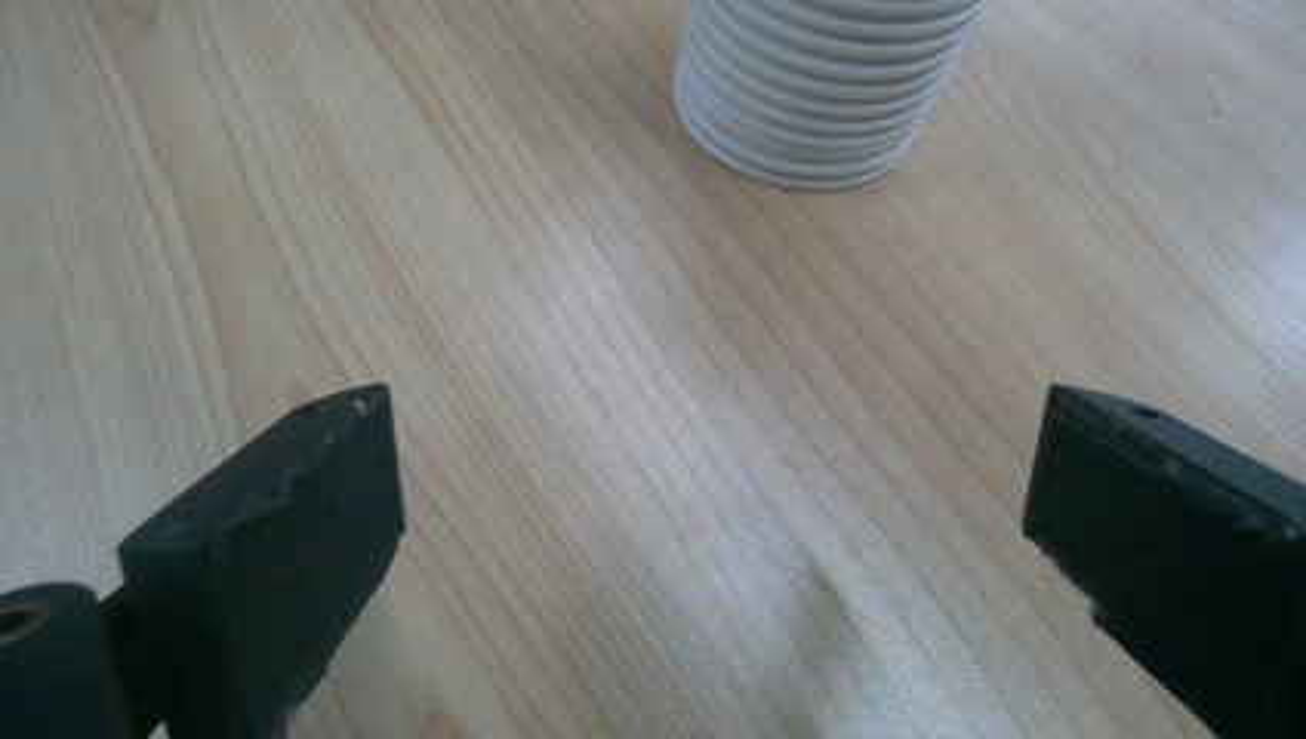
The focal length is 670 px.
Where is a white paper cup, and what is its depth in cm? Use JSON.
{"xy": [808, 75], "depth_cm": 15.3}
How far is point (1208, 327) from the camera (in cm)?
17.4
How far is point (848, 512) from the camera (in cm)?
14.2
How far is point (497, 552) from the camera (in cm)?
13.3
